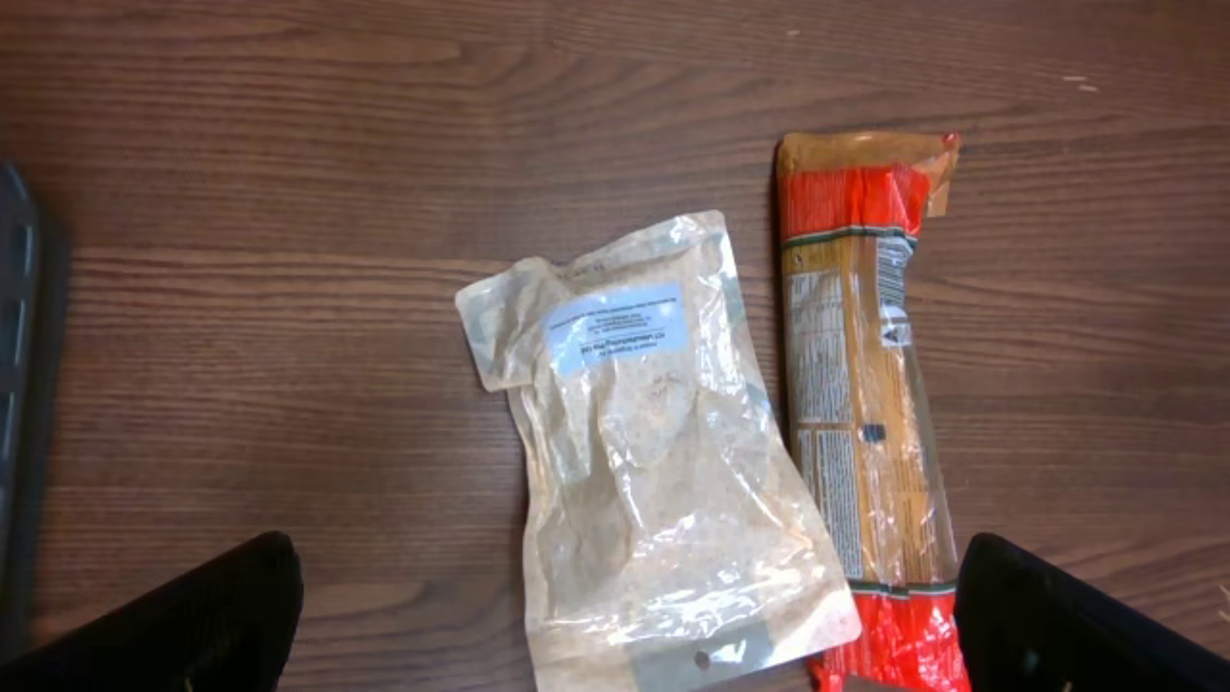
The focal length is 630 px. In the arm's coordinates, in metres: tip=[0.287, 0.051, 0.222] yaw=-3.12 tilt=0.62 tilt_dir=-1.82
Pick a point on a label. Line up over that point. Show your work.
Label: at (621, 323)
Spot straight below the gripper: (529, 476)
Error right in the picture ≈ 0.042 m
Error up in the picture ≈ 0.074 m
Picture right, in the arm's axes = (cos(yaw), sin(yaw)) = (cos(-3.12), sin(-3.12)) = (-1.000, -0.022)
Picture up, in the arm's axes = (-sin(yaw), cos(yaw)) = (0.022, -1.000)
Move = error right × picture right + error up × picture up = 0.042 × (-1.000, -0.022) + 0.074 × (0.022, -1.000) = (-0.040, -0.075) m
New position = tip + move = (0.287, 0.051) + (-0.040, -0.075) = (0.247, -0.024) m
Length of the move = √((-0.040)² + (-0.075)²) = 0.085 m
Lined up before the move (within 0.02 m)? 0.085 ≥ 0.02, so no
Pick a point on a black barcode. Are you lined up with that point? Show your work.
Black barcode: at (890, 247)
Spot straight below the gripper: (529, 476)
Error right in the picture ≈ 0.172 m
Error up in the picture ≈ 0.114 m
Picture right, in the arm's axes = (cos(yaw), sin(yaw)) = (cos(-3.12), sin(-3.12)) = (-1.000, -0.022)
Picture up, in the arm's axes = (-sin(yaw), cos(yaw)) = (0.022, -1.000)
Move = error right × picture right + error up × picture up = 0.172 × (-1.000, -0.022) + 0.114 × (0.022, -1.000) = (-0.169, -0.118) m
New position = tip + move = (0.287, 0.051) + (-0.169, -0.118) = (0.118, -0.067) m
Length of the move = √((-0.169)² + (-0.118)²) = 0.206 m
Lined up (within 0.02 m)? 0.206 ≥ 0.02, so no
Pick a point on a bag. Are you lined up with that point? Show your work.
Bag: at (685, 583)
Spot straight below the gripper: (529, 476)
Error right in the picture ≈ 0.074 m
Error up in the picture ≈ -0.050 m
Picture right, in the arm's axes = (cos(yaw), sin(yaw)) = (cos(-3.12), sin(-3.12)) = (-1.000, -0.022)
Picture up, in the arm's axes = (-sin(yaw), cos(yaw)) = (0.022, -1.000)
Move = error right × picture right + error up × picture up = 0.074 × (-1.000, -0.022) + (-0.050) × (0.022, -1.000) = (-0.075, 0.048) m
New position = tip + move = (0.287, 0.051) + (-0.075, 0.048) = (0.212, 0.099) m
Length of the move = √((-0.075)² + 0.048²) = 0.089 m
Lined up (within 0.02 m)? 0.089 ≥ 0.02, so no
